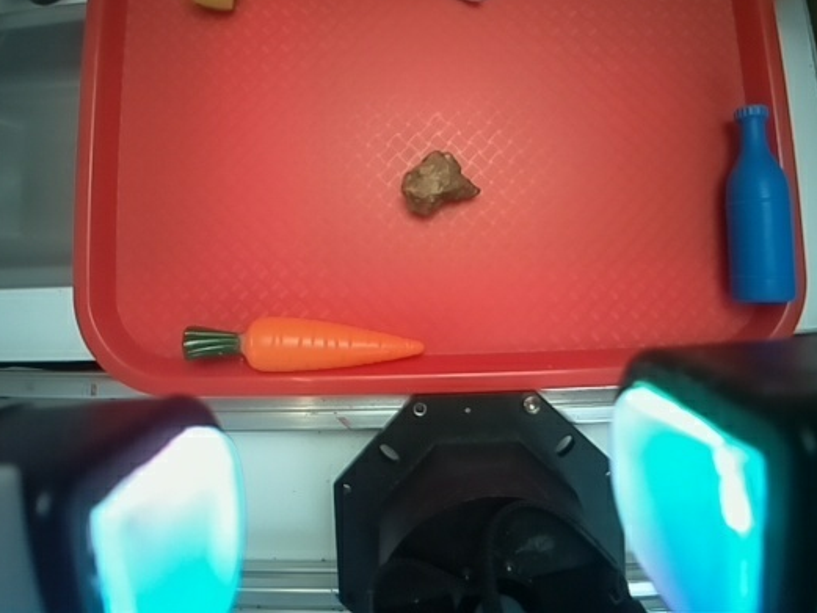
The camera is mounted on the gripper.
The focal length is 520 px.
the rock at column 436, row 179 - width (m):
0.04
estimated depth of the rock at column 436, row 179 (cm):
30
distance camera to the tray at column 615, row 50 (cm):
32
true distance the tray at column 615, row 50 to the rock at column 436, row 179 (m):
0.14
